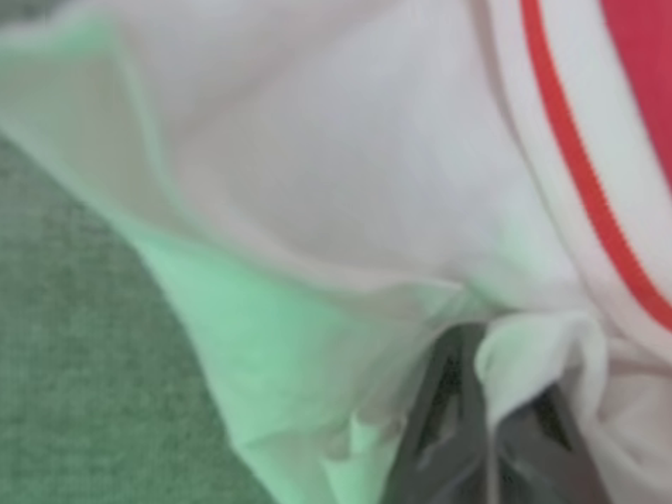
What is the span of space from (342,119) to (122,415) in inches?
1.80

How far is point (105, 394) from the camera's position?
93mm

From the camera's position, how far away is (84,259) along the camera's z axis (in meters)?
0.09

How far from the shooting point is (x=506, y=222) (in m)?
0.09

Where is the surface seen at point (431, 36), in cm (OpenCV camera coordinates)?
(1.2, -2.8, 8.9)

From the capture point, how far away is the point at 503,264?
0.297 ft

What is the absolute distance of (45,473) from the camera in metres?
0.10

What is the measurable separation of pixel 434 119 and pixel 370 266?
0.02 metres

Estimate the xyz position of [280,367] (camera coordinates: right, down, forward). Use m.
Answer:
(-0.006, 0.014, 0.086)

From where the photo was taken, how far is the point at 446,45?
0.289ft

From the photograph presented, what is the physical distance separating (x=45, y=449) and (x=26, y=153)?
0.04 m

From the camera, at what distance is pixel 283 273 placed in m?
0.09

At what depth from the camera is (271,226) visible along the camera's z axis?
8.8 cm

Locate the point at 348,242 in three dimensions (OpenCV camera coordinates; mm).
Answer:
(2, -1, 89)

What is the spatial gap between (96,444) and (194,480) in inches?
0.50

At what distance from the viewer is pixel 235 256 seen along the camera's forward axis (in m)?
0.09
